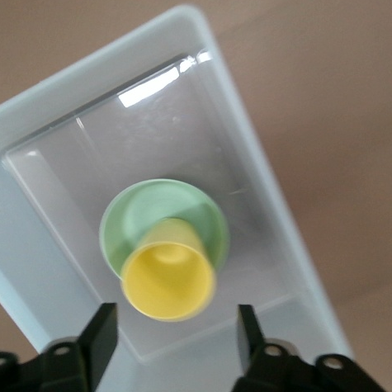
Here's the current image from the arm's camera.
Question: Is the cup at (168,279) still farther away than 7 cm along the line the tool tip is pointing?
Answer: Yes

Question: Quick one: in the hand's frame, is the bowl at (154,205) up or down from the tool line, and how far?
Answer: 3.6 cm up

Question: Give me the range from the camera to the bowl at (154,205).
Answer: 35.4 cm

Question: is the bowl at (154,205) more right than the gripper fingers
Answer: No

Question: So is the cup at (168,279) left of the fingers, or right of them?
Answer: Left

